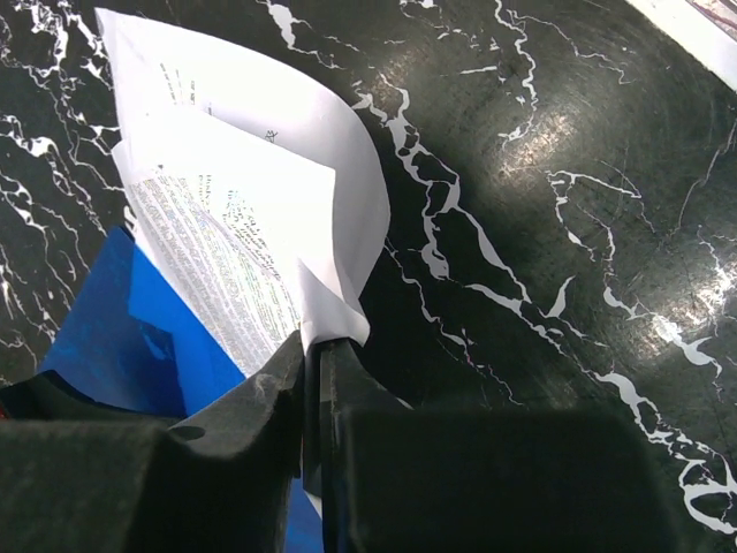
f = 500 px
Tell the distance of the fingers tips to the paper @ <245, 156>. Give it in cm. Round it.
around 7 cm
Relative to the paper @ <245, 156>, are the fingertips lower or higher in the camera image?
lower
